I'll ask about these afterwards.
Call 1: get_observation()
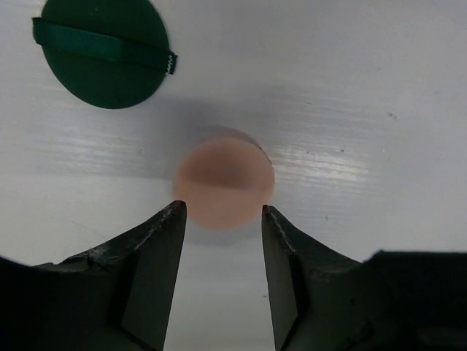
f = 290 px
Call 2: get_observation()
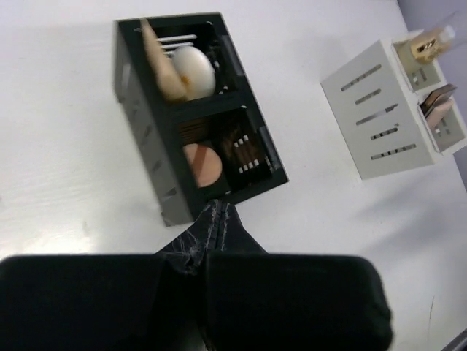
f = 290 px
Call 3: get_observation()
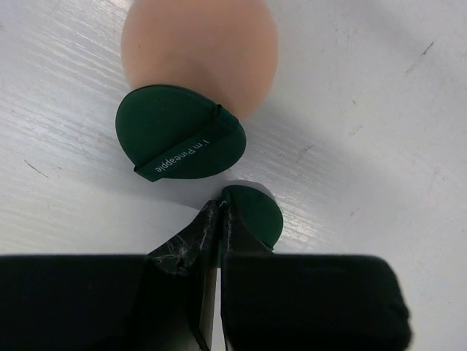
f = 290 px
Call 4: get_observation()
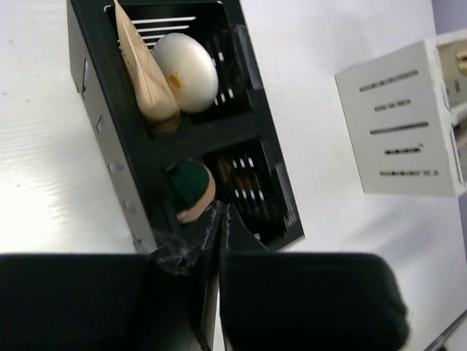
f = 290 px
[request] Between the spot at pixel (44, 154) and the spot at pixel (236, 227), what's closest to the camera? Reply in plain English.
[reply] Should be the spot at pixel (236, 227).
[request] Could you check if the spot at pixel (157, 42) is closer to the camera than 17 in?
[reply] yep
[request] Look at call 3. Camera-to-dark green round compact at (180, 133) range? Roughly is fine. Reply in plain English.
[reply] Approximately 4 in.
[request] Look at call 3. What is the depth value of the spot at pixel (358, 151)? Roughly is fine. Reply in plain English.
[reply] About 6 in from the camera.
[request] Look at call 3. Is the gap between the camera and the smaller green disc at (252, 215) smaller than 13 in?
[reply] yep
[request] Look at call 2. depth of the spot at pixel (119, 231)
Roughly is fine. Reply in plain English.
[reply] I'd estimate 13 in.
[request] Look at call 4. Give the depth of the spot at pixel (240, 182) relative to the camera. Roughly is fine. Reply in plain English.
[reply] 10 in or so.
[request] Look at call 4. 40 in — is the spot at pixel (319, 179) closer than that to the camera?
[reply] yep
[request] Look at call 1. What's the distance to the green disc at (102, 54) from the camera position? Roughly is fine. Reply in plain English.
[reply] It's about 5 in away.
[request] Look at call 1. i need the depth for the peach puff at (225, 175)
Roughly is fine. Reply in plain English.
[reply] 6 in from the camera.
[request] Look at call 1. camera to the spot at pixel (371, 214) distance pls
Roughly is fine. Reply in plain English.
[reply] I'd estimate 8 in.
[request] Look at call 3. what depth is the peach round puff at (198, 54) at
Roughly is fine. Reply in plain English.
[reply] 4 in, roughly.
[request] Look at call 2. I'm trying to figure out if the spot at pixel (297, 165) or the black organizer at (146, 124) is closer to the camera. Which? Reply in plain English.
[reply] The black organizer at (146, 124) is the nearer one.
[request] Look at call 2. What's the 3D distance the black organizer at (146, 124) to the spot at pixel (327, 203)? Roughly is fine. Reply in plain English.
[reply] About 12 in apart.
